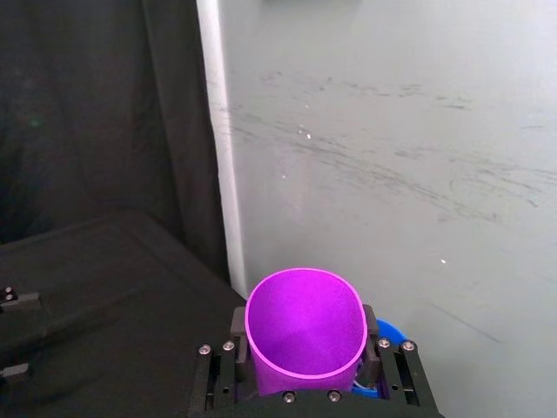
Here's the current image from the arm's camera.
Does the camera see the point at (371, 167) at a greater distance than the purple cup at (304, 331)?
yes
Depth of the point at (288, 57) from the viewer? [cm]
69.1 cm
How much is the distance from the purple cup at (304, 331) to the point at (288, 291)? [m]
0.024 m
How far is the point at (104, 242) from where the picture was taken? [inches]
27.5 in
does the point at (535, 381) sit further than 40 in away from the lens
no
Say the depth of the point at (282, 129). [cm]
77.4 cm
